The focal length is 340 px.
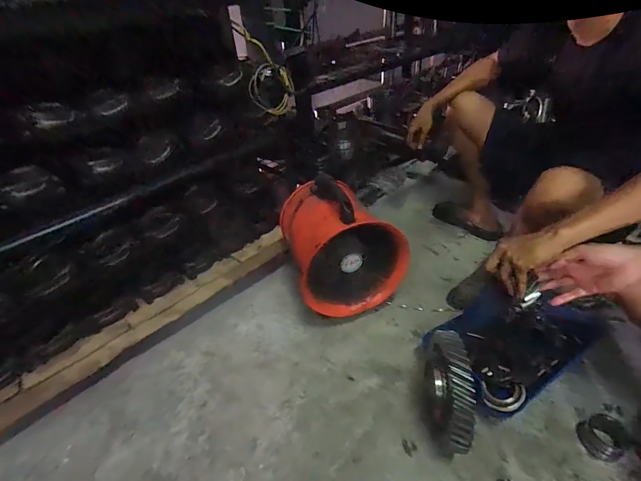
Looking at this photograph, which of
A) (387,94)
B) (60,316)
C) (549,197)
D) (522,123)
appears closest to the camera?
(549,197)

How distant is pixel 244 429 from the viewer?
0.754 metres

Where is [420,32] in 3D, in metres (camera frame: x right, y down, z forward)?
(0.616, -1.280, 2.122)

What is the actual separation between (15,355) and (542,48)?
160.4cm

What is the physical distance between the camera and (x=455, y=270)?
44.37 inches

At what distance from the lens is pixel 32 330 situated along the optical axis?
82.8 cm

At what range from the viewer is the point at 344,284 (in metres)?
0.950

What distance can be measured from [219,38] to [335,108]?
0.698 m

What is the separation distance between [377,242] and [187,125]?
588 mm

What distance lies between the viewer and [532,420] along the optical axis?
74.2 cm

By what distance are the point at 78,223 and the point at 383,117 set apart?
1.315m

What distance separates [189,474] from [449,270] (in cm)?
90.0

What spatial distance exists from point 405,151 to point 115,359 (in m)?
1.383

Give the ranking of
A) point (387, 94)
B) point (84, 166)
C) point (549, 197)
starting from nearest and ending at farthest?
point (549, 197) < point (84, 166) < point (387, 94)

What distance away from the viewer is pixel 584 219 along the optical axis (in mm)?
576

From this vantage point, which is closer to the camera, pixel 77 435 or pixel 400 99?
pixel 77 435

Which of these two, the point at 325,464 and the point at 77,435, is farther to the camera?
the point at 77,435

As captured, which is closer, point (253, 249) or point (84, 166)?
point (84, 166)

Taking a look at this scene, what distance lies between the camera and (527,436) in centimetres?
72.3

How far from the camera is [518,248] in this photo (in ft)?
2.059

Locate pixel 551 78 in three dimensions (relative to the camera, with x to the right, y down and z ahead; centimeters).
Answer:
(66.6, -46.7, 99.3)

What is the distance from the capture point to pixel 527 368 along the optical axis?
82.9 centimetres

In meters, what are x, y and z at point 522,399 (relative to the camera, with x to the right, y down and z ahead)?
(0.449, 0.353, 0.766)
